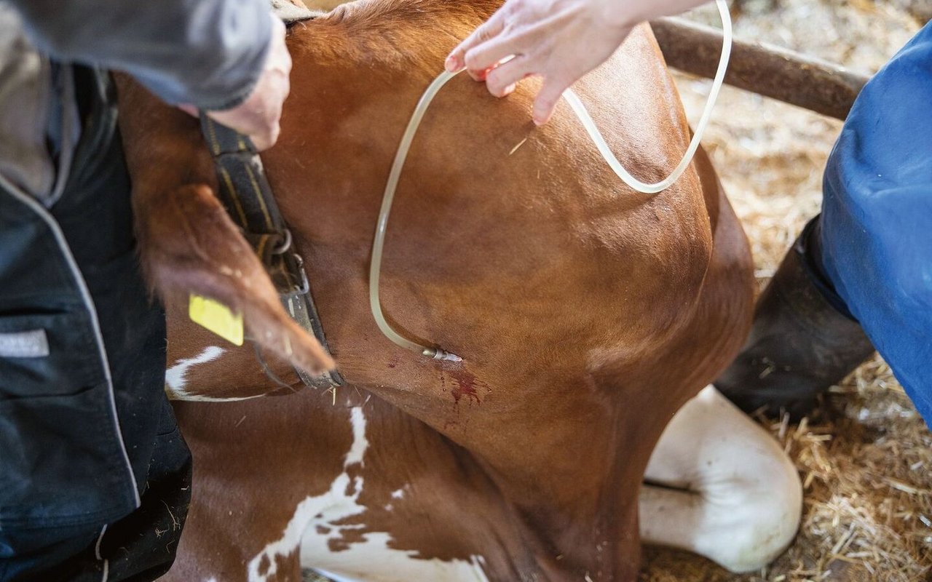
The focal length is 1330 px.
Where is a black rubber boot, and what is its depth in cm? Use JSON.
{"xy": [795, 338], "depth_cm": 148.8}
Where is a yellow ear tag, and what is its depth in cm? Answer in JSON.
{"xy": [216, 319], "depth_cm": 99.5}
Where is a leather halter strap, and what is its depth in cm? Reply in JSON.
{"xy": [266, 230], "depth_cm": 104.3}
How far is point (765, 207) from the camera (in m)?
1.89
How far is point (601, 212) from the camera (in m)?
1.08
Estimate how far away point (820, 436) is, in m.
1.59
